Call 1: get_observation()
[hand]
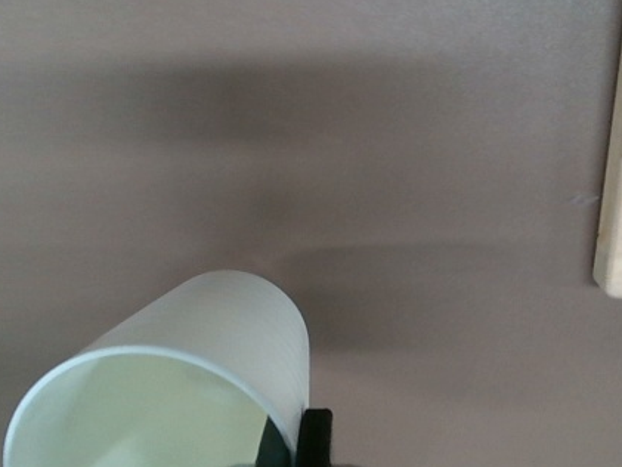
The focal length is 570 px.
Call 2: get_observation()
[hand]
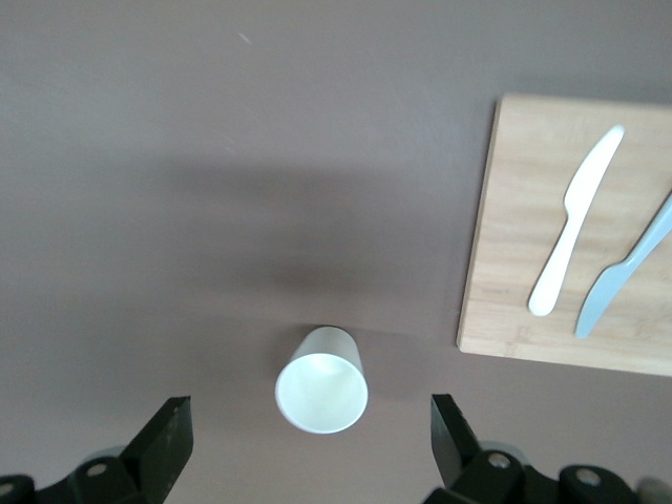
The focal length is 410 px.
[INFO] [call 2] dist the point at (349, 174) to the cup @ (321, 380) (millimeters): 198
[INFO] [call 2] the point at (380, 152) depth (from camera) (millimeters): 373
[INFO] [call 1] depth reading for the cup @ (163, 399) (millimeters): 207
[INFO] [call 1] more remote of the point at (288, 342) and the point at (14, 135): point at (14, 135)
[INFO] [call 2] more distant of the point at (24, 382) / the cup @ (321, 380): point at (24, 382)
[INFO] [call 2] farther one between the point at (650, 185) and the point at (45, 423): point at (45, 423)
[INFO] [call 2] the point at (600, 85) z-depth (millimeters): 347
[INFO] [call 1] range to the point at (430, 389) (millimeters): 251
